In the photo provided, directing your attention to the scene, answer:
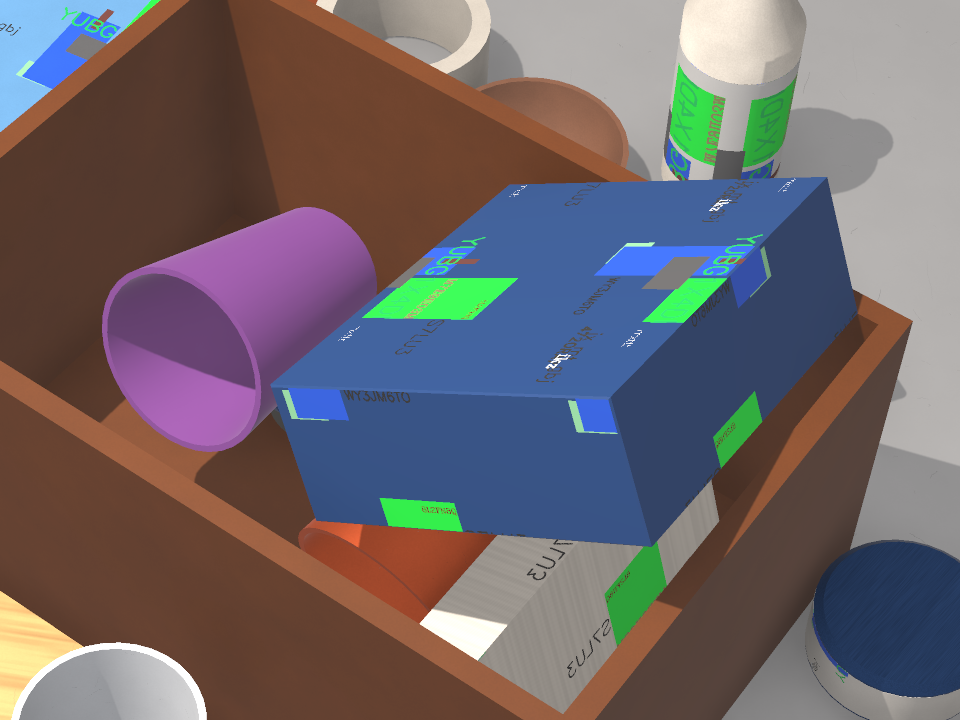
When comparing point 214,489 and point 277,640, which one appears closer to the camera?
point 277,640

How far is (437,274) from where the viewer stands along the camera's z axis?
1025 mm

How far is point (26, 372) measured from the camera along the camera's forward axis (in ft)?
3.868

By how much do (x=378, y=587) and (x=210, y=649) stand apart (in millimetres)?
107

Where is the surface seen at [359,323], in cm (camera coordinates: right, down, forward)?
(-5.0, -1.5, 100.0)

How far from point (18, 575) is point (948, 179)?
55.1 cm

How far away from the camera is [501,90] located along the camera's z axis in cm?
130.6

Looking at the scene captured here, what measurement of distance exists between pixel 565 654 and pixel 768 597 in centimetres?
9.2

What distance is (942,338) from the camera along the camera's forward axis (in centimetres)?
125.1

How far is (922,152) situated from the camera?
4.383 feet

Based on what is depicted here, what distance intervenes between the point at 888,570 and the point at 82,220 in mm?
412

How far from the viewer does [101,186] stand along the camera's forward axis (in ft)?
3.784

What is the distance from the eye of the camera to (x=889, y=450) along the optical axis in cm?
120.3

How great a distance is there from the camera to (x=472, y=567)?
1.036m

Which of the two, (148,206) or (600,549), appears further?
(148,206)

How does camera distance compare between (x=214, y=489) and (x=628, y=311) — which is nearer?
(x=628, y=311)

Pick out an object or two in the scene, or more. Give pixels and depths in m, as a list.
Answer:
- cup (199, 346): 1.121 m

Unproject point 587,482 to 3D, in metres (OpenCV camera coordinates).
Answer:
(0.040, 0.045, 0.900)
